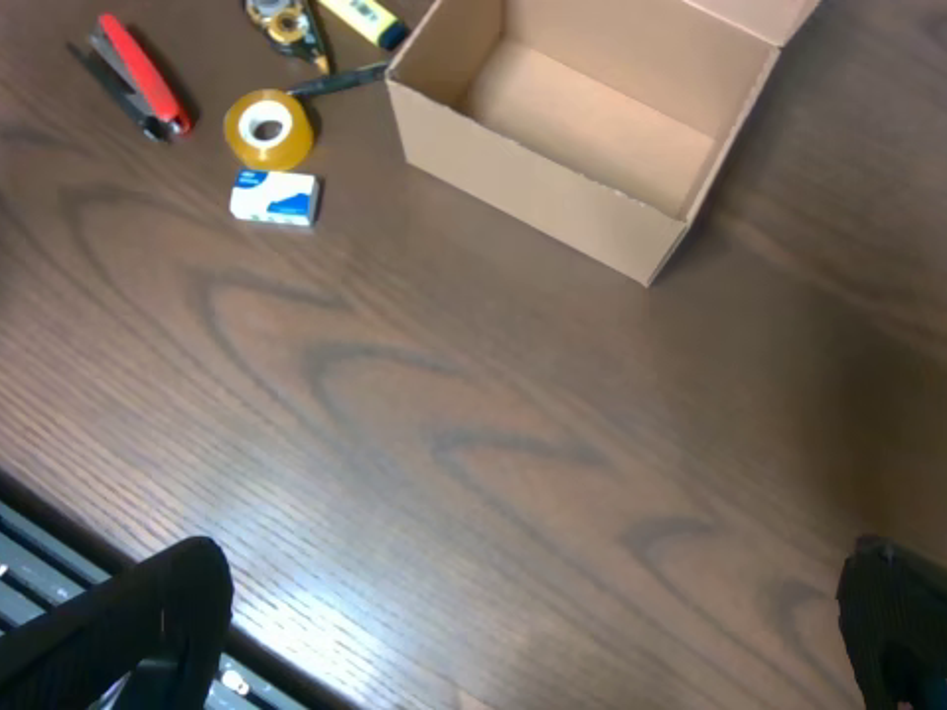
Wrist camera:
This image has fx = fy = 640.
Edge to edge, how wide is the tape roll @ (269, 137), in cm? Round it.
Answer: around 5 cm
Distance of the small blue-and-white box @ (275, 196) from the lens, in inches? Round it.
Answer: around 17 in
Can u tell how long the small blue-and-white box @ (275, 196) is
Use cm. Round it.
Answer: around 6 cm
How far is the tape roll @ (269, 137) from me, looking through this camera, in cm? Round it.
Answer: around 45 cm
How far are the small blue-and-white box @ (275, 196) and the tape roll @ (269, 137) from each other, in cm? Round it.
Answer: around 5 cm
